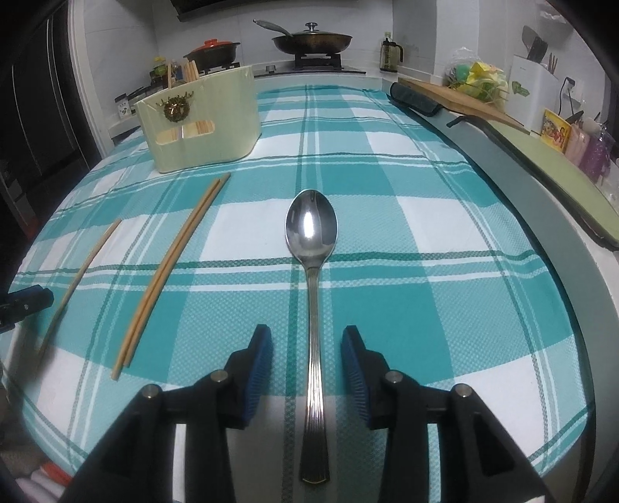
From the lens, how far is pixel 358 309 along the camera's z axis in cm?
14.6

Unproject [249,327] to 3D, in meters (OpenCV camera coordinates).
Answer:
(-0.035, 0.038, 0.143)

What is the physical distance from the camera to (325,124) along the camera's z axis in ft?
1.154

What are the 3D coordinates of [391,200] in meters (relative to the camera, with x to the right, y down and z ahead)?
(0.083, -0.065, 0.213)

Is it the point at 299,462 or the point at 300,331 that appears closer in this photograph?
the point at 299,462

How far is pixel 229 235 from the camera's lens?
0.642 feet

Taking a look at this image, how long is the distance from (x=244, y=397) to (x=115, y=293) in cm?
17.5

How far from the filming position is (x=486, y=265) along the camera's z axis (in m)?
0.158

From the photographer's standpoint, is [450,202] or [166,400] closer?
[166,400]

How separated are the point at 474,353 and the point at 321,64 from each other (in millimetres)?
1017

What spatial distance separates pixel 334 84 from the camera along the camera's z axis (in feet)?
1.856

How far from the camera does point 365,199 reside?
8.46 inches

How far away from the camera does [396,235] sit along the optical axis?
184mm

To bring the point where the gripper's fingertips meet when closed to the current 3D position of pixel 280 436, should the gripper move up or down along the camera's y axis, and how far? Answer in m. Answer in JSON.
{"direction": "down", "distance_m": 0.051}

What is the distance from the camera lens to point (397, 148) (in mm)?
289

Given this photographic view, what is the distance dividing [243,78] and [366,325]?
31.5cm

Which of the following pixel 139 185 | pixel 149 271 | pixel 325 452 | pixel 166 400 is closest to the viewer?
pixel 166 400

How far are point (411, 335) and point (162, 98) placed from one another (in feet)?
1.178

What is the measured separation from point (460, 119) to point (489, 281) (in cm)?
26.9

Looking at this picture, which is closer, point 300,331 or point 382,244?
point 300,331

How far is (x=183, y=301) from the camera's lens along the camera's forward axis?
0.156m

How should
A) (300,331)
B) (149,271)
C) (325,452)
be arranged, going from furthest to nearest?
(149,271)
(300,331)
(325,452)

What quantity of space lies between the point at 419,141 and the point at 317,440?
15.82 inches

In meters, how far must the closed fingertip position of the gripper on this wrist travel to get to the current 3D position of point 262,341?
0.030

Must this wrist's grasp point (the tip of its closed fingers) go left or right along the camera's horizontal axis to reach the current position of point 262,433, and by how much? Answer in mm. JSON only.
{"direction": "left", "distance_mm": 24}

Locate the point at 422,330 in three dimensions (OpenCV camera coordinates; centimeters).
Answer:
(7.3, 3.9, 13.3)

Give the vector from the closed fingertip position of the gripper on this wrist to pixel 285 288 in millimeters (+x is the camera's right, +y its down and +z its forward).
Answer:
(-15, -22, 31)
